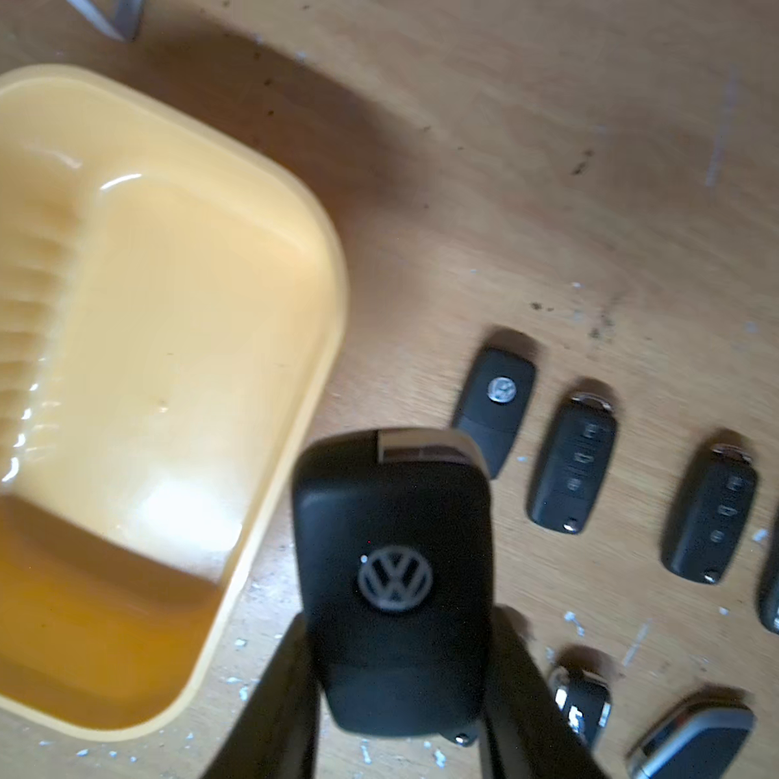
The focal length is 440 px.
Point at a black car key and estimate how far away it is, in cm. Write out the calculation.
Pixel: (708, 517)
Opposite edges: (686, 578), (733, 446)
Size in pixels = √((733 − 686)² + (578 − 446)²) = 140 px
True size ≈ 7.0 cm
Distance = focal length × true size / size in pixels = 440 × 7.0 / 140 = 22.0 cm
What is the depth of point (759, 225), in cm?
22.5
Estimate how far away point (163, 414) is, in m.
0.235
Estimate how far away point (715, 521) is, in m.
0.227
